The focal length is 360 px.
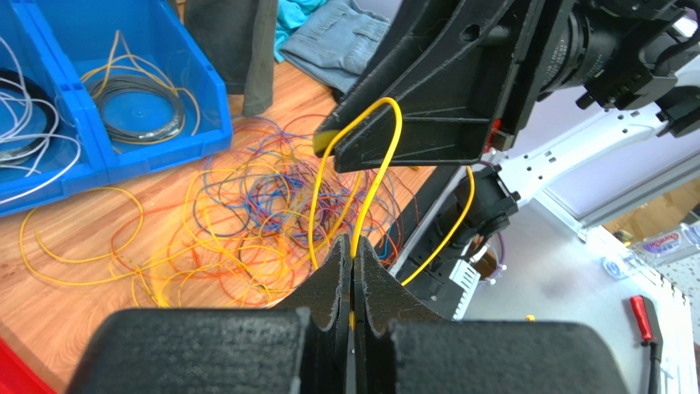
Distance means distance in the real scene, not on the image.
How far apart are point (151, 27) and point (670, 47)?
60.0cm

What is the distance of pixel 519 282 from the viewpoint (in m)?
0.61

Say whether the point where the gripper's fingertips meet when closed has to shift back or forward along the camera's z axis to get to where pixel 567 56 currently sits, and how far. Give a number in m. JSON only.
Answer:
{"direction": "forward", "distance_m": 0.044}

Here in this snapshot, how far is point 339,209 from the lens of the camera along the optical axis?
54.2 centimetres

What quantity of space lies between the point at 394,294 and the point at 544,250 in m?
0.70

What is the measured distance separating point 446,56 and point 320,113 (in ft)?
1.67

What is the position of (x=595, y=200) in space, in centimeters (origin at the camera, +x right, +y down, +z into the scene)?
(50.9, -0.1, 74.3)

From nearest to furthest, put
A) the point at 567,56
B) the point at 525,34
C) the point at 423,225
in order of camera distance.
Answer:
the point at 525,34 < the point at 567,56 < the point at 423,225

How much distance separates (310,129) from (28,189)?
0.38 m

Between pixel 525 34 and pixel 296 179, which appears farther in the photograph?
pixel 296 179

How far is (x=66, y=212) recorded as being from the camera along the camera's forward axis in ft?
1.31

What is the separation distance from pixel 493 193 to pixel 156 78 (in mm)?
522

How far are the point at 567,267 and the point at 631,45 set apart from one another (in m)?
0.57

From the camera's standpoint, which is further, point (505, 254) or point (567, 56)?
point (505, 254)

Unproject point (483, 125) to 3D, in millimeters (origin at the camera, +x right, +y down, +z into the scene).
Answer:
(64, -37, 177)

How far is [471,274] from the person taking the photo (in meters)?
0.58

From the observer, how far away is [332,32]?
70.9cm

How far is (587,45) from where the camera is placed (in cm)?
20.2

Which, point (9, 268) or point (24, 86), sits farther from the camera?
point (24, 86)

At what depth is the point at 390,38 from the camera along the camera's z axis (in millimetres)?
176

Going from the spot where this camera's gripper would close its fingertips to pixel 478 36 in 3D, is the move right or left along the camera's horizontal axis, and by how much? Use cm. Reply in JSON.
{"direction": "right", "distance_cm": 5.3}

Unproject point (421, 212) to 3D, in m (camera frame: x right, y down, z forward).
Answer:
(0.117, 0.021, 0.620)

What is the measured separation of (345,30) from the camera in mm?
714

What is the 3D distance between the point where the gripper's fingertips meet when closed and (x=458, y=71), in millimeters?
92

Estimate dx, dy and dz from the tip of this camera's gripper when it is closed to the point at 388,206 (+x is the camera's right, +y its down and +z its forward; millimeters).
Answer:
(57, -10, 443)

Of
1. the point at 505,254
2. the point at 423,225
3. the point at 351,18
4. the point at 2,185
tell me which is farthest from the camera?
the point at 351,18

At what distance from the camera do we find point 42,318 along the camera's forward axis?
13.53 inches
